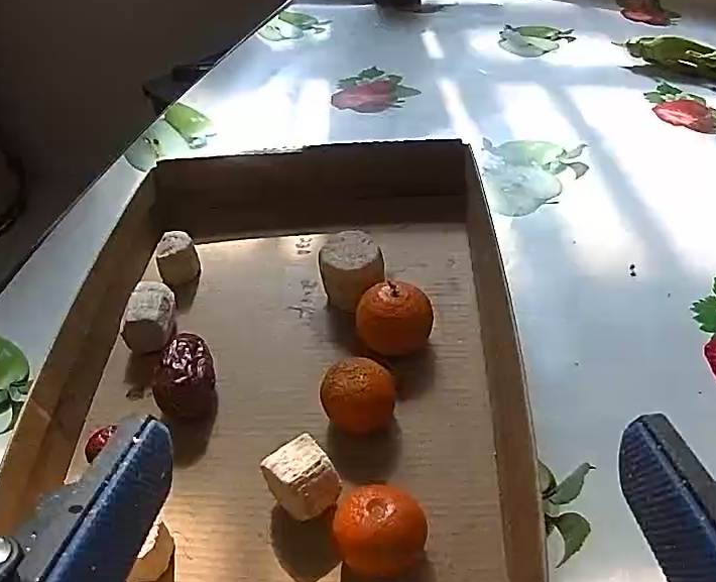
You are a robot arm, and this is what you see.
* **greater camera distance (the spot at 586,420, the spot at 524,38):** spot at 524,38
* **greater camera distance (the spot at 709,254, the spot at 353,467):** spot at 709,254
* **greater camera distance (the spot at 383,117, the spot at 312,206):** spot at 383,117
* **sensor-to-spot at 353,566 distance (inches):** 7.9
